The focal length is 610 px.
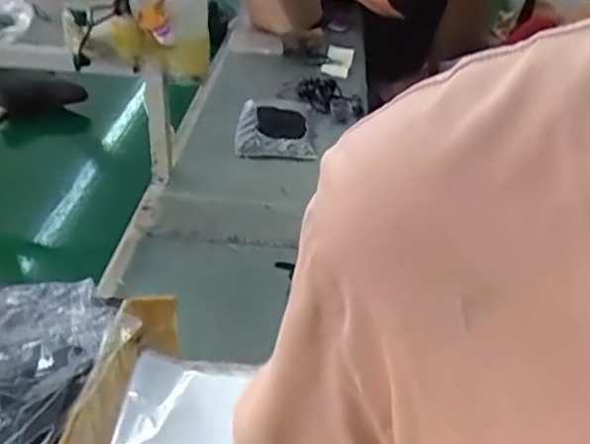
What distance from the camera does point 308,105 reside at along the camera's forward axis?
1728mm

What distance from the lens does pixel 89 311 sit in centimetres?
81.0

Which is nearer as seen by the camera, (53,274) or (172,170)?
(172,170)

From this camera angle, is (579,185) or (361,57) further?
(361,57)

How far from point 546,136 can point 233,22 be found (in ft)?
6.392

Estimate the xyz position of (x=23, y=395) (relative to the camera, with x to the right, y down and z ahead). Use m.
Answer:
(-0.290, 0.185, 0.650)

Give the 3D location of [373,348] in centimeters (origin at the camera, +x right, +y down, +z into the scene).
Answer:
(3.2, 5.1, 24.4)

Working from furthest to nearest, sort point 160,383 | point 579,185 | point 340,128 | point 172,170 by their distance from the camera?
point 340,128 > point 172,170 > point 160,383 > point 579,185

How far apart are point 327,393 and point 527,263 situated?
132 millimetres

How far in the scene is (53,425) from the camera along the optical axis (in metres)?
0.650

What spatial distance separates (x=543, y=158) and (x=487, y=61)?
0.046m

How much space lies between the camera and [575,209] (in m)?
0.193

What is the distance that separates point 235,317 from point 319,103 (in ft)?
2.475

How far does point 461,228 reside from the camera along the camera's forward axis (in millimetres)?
205

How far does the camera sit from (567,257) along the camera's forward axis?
0.192 metres

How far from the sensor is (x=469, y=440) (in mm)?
221

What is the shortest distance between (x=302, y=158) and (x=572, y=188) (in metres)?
1.342

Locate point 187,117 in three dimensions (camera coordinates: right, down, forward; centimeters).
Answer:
(-27.5, -26.8, 156.4)

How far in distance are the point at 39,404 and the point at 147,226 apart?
0.672 meters

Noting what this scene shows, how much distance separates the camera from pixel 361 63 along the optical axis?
2002mm

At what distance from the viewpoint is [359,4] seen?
7.417 ft

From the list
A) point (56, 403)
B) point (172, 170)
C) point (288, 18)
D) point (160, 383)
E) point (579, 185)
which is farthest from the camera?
point (288, 18)
